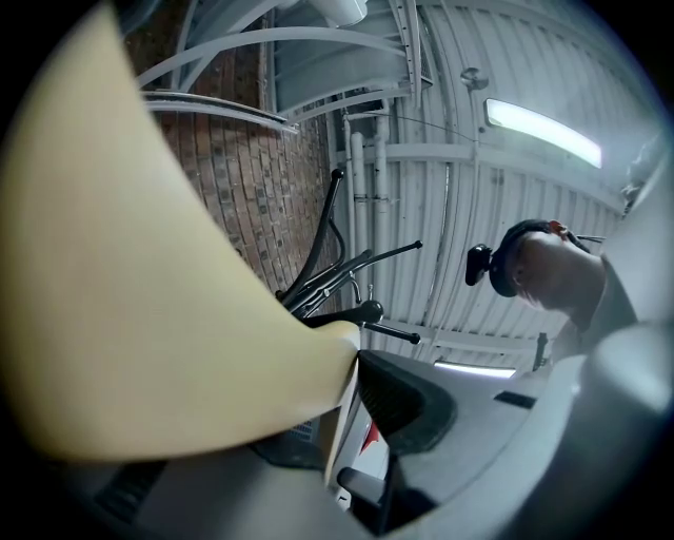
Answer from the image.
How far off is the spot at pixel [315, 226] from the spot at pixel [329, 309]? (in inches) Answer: 31.2 inches
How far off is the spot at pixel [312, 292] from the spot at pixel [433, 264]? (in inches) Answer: 64.2 inches
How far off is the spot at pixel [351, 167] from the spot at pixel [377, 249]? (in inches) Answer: 26.7 inches
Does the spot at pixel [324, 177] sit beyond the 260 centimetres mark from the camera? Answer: no
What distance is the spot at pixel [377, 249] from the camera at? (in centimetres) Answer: 129.1 centimetres
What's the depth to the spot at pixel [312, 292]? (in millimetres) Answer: 245 millimetres
